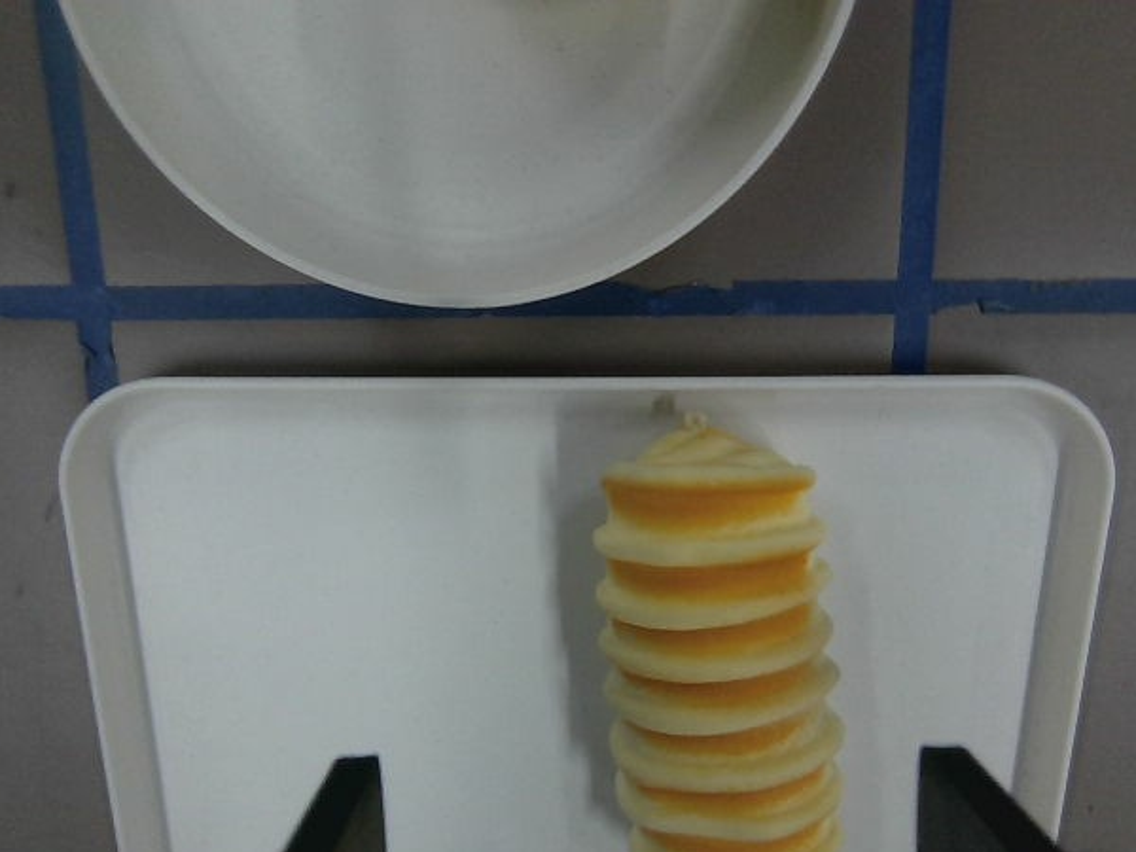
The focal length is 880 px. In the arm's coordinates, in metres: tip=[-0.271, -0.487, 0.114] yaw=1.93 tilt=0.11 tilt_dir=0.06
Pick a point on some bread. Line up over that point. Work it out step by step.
Bread: pixel (712, 663)
Where the gripper would land: (634, 615)
Offset right in the image ≈ 0.020 m
Offset up in the image ≈ -0.012 m
Image right, in the arm's axes = (cos(yaw), sin(yaw)) = (cos(1.93), sin(1.93)) = (-0.352, 0.936)
Image up, in the arm's axes = (-sin(yaw), cos(yaw)) = (-0.936, -0.352)
Move = offset right * image right + offset up * image up = 0.020 * (-0.352, 0.936) + (-0.012) * (-0.936, -0.352) = (0.004, 0.023) m
Target = tip + move = (-0.271, -0.487) + (0.004, 0.023) = (-0.267, -0.464) m
Distance to move = sqrt(0.004^2 + 0.023^2) = 0.023 m
Already lined up (within 0.02 m)? 0.023 >= 0.02, so no
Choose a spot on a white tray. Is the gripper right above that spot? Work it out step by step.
White tray: pixel (351, 570)
Where the gripper would land: (634, 615)
Offset right in the image ≈ -0.088 m
Offset up in the image ≈ 0.001 m
Image right, in the arm's axes = (cos(yaw), sin(yaw)) = (cos(1.93), sin(1.93)) = (-0.352, 0.936)
Image up, in the arm's axes = (-sin(yaw), cos(yaw)) = (-0.936, -0.352)
Move = offset right * image right + offset up * image up = -0.088 * (-0.352, 0.936) + 0.001 * (-0.936, -0.352) = (0.030, -0.083) m
Target = tip + move = (-0.271, -0.487) + (0.030, -0.083) = (-0.241, -0.570) m
Distance to move = sqrt(0.030^2 + (-0.083)^2) = 0.088 m
Lined up (within 0.02 m)? 0.088 >= 0.02, so no
